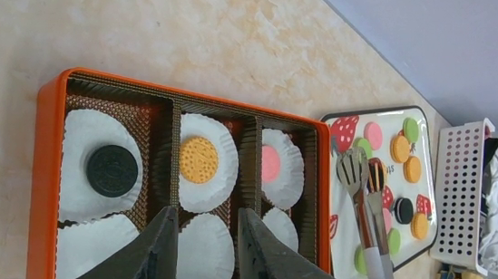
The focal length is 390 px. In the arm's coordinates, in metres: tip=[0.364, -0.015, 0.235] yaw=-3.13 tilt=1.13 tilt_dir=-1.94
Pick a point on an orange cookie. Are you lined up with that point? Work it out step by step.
Orange cookie: pixel (199, 158)
Where the gripper would land if lowered vertically: (61, 215)
Gap right in the image ≈ 0.147 m
Gap up in the image ≈ 0.058 m
Image right, in the arm's axes = (cos(yaw), sin(yaw)) = (cos(-3.13), sin(-3.13)) = (-1.000, -0.012)
Image up, in the arm's axes = (-sin(yaw), cos(yaw)) = (0.012, -1.000)
Move = gap right × image right + gap up × image up = 0.147 × (-1.000, -0.012) + 0.058 × (0.012, -1.000) = (-0.146, -0.060) m
Goal = tip + move = (0.364, -0.015) + (-0.146, -0.060) = (0.218, -0.075) m
Length of the move = √((-0.146)² + (-0.060)²) = 0.158 m
Lined up (within 0.02 m)? 0.158 ≥ 0.02, so no
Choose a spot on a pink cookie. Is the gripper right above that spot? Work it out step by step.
Pink cookie: pixel (271, 159)
Where the gripper would land if lowered vertically: (61, 215)
Gap right in the image ≈ 0.259 m
Gap up in the image ≈ 0.067 m
Image right, in the arm's axes = (cos(yaw), sin(yaw)) = (cos(-3.13), sin(-3.13)) = (-1.000, -0.012)
Image up, in the arm's axes = (-sin(yaw), cos(yaw)) = (0.012, -1.000)
Move = gap right × image right + gap up × image up = 0.259 × (-1.000, -0.012) + 0.067 × (0.012, -1.000) = (-0.258, -0.070) m
Goal = tip + move = (0.364, -0.015) + (-0.258, -0.070) = (0.106, -0.085) m
Length of the move = √((-0.258)² + (-0.070)²) = 0.267 m
Lined up (within 0.02 m)? 0.267 ≥ 0.02, so no
